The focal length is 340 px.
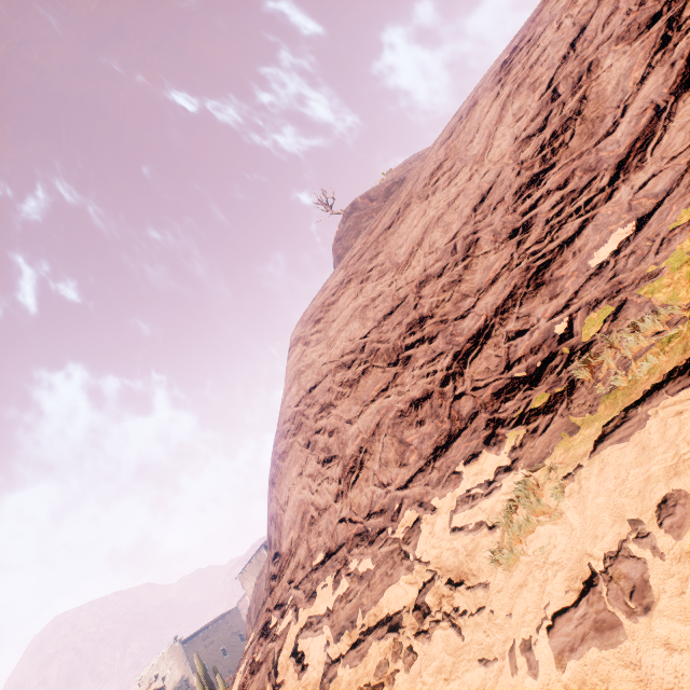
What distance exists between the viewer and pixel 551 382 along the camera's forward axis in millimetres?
3240

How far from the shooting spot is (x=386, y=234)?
11133 millimetres

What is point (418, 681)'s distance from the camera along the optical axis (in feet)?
7.13

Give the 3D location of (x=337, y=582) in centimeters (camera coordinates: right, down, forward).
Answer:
(-9, 321, 466)

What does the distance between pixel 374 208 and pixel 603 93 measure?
21.0m

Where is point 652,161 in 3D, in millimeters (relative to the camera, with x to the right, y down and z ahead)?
(3234, -1931, 3625)

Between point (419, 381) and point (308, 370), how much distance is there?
5424mm

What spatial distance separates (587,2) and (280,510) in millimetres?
11911

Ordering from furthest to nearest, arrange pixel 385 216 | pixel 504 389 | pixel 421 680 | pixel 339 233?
pixel 339 233, pixel 385 216, pixel 504 389, pixel 421 680

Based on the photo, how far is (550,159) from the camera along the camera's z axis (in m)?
5.55

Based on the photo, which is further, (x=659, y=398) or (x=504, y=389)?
(x=504, y=389)

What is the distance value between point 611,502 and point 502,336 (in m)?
2.90

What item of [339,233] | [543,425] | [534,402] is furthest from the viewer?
[339,233]

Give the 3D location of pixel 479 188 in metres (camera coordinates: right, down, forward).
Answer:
(2.83, -3.31, 7.27)

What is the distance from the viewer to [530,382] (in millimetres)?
3539

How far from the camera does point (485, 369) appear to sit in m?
4.45

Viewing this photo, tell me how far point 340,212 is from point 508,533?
30.4 meters

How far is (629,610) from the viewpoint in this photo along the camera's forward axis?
54.6 inches

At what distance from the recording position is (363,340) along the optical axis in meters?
8.65

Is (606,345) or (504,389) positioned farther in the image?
(504,389)

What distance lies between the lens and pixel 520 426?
10.8 feet

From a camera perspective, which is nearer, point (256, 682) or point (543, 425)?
point (543, 425)

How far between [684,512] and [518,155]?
22.4 ft
